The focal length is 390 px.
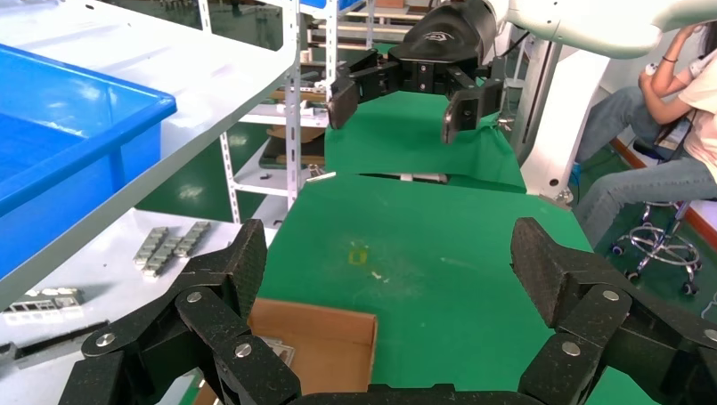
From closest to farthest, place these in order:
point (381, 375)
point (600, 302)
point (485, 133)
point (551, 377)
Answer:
point (551, 377)
point (600, 302)
point (381, 375)
point (485, 133)

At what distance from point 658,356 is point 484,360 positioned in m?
0.468

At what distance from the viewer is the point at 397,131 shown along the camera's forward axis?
4.393 feet

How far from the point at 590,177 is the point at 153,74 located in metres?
2.904

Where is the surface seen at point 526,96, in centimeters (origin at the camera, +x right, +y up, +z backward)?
(81.2, 51.1, -185.8)

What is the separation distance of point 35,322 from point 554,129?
6.369ft

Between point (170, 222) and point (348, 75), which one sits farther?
point (170, 222)

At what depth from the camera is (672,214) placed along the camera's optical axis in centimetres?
231.6

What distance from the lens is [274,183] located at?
5.696ft

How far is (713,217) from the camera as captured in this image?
2.168 m

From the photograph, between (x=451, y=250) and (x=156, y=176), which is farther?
(x=451, y=250)

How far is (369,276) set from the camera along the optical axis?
641 mm

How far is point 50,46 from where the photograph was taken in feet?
1.756

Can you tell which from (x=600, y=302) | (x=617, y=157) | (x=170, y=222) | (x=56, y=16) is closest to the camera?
(x=600, y=302)

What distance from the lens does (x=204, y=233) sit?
2.930ft

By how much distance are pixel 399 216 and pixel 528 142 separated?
4.412ft

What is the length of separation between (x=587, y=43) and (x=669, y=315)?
54.6 centimetres

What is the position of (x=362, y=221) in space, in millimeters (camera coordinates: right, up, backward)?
(9, -37, -773)

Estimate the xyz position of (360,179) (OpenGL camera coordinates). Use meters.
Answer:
(0.005, 0.054, -0.914)

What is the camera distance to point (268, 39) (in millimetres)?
4224

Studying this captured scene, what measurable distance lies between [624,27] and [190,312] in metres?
0.617

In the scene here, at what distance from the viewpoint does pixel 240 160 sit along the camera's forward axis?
2.598m
